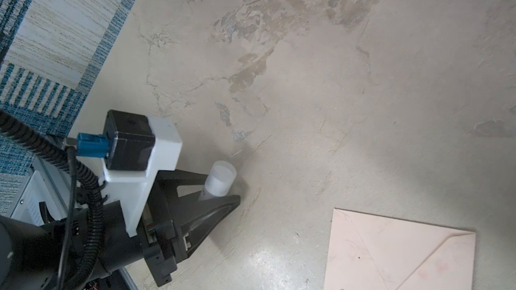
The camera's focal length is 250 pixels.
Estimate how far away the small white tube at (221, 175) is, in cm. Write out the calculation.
Actual span ≈ 4.0 cm
Opposite edges: (210, 197), (228, 162)
Span in pixels = √((228 − 210)² + (197 − 162)²) = 39 px
Depth = focal length × actual span ÷ span in pixels = 250 × 4.0 ÷ 39 = 25.6 cm
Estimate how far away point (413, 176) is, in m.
0.22
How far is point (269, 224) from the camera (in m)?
0.28
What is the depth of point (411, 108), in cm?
23.2
